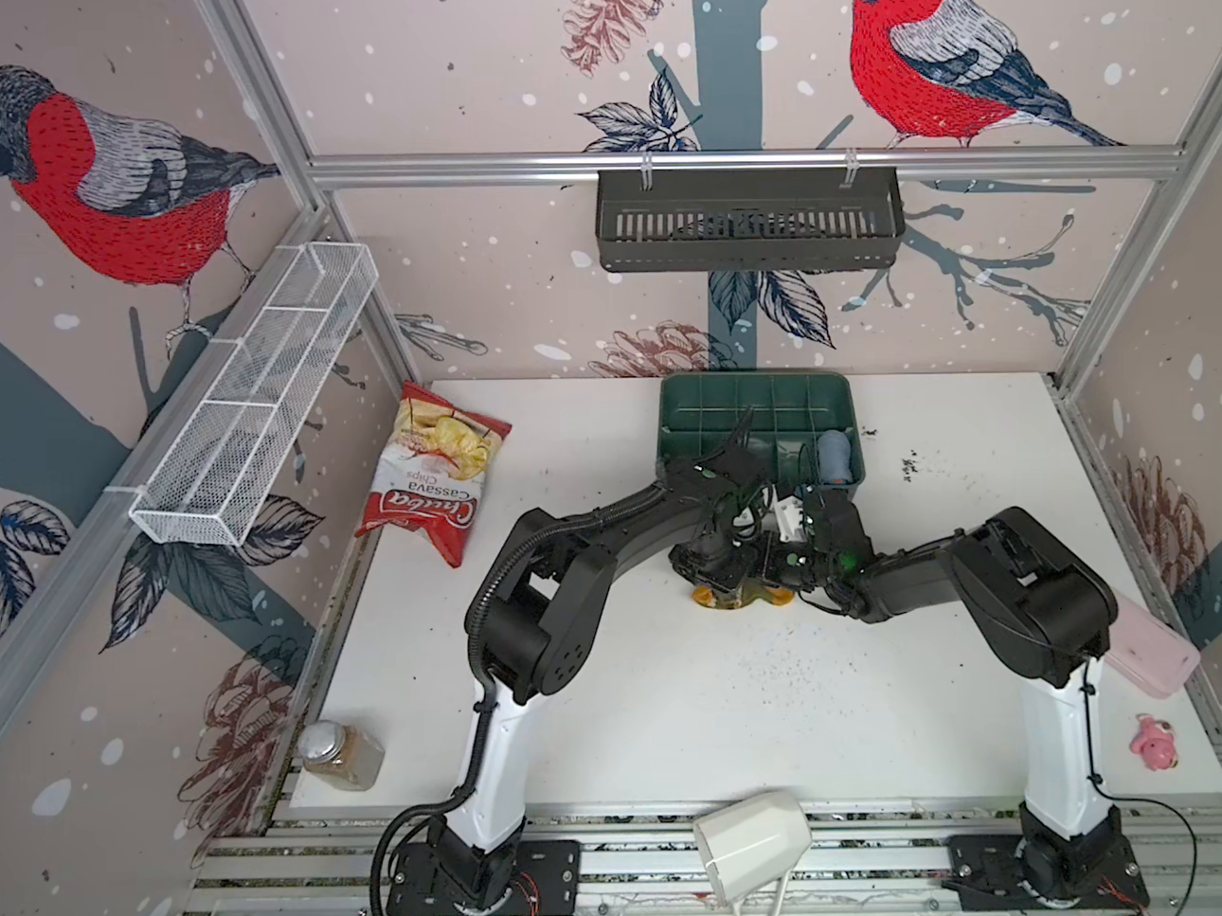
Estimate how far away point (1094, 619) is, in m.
0.563
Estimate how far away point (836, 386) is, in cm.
112.0
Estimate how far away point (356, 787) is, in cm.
81.0
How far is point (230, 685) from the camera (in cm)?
81.3
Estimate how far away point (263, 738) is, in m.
0.866
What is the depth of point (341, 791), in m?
0.804
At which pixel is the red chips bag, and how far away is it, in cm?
(439, 452), 105.2 cm
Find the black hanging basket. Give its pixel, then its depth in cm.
(646, 224), 94.7 cm
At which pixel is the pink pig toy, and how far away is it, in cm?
(1154, 741), 81.9 cm
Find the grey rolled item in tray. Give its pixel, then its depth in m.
(834, 450), 1.040 m
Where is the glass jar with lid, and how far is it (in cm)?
(349, 759), 76.2 cm
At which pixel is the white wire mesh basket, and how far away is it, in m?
(206, 483), 0.706 m
